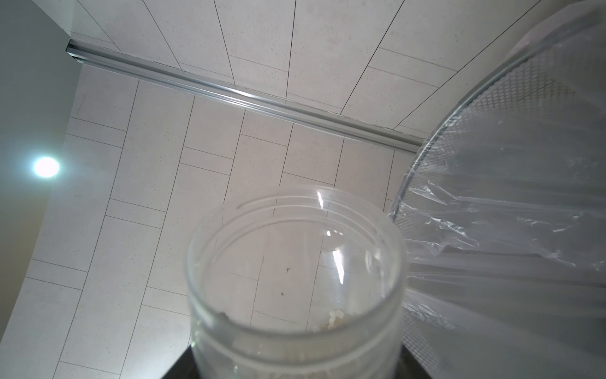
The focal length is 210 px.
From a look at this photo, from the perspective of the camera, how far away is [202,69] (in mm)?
474

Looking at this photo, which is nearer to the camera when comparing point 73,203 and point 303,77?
point 303,77

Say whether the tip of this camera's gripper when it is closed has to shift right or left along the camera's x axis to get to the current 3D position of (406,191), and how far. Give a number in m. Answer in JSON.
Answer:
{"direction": "right", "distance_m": 0.125}

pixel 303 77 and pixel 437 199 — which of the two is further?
pixel 303 77

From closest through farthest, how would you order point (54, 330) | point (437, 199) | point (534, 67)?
point (534, 67) < point (437, 199) < point (54, 330)

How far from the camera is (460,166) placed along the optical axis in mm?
201

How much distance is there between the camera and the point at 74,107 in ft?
1.677

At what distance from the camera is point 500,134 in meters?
0.171

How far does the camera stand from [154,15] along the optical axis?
36.1cm

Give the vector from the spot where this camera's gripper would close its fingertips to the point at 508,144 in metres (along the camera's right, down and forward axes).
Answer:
(0.173, -0.093, 0.076)

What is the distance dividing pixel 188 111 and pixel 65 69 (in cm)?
27.1

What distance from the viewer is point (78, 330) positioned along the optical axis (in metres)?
0.471

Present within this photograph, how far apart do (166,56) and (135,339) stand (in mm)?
586

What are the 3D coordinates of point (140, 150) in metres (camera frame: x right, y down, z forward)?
(-0.371, -0.114, 0.516)

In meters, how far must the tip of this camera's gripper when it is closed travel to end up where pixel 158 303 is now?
0.525

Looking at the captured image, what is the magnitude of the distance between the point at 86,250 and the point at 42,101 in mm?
311

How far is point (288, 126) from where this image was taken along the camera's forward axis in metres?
0.541

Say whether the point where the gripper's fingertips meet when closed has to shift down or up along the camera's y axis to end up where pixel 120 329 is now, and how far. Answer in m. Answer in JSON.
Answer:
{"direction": "down", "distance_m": 0.218}

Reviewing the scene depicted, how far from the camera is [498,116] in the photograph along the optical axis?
16.5 centimetres

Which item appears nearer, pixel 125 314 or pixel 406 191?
pixel 406 191

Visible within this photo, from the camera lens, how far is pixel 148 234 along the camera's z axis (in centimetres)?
50.1

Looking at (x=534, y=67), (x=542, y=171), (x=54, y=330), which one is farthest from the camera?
(x=54, y=330)

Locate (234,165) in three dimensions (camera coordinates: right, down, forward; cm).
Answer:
(-14.8, -8.1, 52.8)

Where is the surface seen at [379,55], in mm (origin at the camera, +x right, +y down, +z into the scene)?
(131, -206, 323)

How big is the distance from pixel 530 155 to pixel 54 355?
0.843m

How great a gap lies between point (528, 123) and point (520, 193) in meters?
0.059

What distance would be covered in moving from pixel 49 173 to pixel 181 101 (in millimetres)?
331
